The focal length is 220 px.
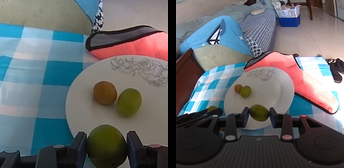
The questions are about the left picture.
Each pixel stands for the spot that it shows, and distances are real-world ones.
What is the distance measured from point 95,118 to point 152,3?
4.690 feet

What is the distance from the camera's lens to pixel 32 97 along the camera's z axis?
275 mm

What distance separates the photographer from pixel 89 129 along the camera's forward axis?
0.231 m

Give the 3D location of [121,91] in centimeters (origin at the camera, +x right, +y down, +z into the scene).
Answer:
(4.8, 1.0, 28.4)

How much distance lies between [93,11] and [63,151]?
33.3 centimetres

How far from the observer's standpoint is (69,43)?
37.7cm

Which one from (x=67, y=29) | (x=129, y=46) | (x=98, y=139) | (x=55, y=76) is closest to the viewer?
(x=98, y=139)

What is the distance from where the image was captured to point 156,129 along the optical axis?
0.242m

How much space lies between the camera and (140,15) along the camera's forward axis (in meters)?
1.277

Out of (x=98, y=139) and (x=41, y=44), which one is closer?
(x=98, y=139)

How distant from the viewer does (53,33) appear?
388 mm

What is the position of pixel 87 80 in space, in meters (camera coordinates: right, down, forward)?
(0.004, -0.004, 0.284)

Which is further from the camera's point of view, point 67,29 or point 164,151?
point 67,29

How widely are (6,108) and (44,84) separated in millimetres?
65

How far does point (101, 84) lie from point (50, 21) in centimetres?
19.6

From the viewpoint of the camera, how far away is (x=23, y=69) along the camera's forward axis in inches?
12.42

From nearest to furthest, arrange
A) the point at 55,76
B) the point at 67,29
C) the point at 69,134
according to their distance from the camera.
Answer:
the point at 69,134 → the point at 55,76 → the point at 67,29

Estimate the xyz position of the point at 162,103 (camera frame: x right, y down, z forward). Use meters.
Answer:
(0.102, 0.026, 0.272)

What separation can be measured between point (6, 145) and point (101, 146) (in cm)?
12.8

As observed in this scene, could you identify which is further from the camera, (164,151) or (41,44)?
(41,44)

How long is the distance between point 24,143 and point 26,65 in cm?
13.8

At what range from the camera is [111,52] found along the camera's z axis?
346 millimetres

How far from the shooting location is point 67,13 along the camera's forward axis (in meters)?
0.382
